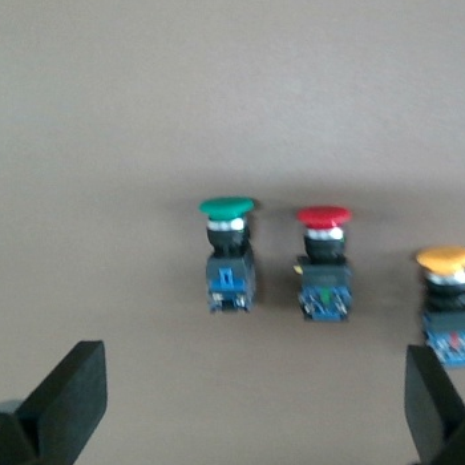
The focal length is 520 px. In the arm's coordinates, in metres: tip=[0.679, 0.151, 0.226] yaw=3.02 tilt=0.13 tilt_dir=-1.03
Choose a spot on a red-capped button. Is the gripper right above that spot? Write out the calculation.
Red-capped button: pixel (319, 218)
Going straight down, the gripper lands at: (301, 244)
Error right in the picture ~ 0.014 m
Error up in the picture ~ 0.023 m
Picture right, in the arm's axes = (cos(yaw), sin(yaw)) = (cos(3.02), sin(3.02)) = (-0.993, 0.121)
Picture up, in the arm's axes = (-sin(yaw), cos(yaw)) = (-0.121, -0.993)
Move = error right * picture right + error up * picture up = 0.014 * (-0.993, 0.121) + 0.023 * (-0.121, -0.993) = (-0.017, -0.021) m
New position = tip + move = (0.679, 0.151) + (-0.017, -0.021) = (0.662, 0.130) m
Length of the move = sqrt((-0.017)**2 + (-0.021)**2) = 0.027 m
Lined up (within 0.02 m)? 0.027 >= 0.02, so no
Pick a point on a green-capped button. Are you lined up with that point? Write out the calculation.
Green-capped button: pixel (221, 209)
Going straight down, the gripper lands at: (301, 244)
Error right in the picture ~ -0.053 m
Error up in the picture ~ 0.031 m
Picture right, in the arm's axes = (cos(yaw), sin(yaw)) = (cos(3.02), sin(3.02)) = (-0.993, 0.121)
Picture up, in the arm's axes = (-sin(yaw), cos(yaw)) = (-0.121, -0.993)
Move = error right * picture right + error up * picture up = -0.053 * (-0.993, 0.121) + 0.031 * (-0.121, -0.993) = (0.049, -0.037) m
New position = tip + move = (0.679, 0.151) + (0.049, -0.037) = (0.728, 0.114) m
Length of the move = sqrt(0.049**2 + (-0.037)**2) = 0.061 m
Lined up (within 0.02 m)? 0.061 >= 0.02, so no
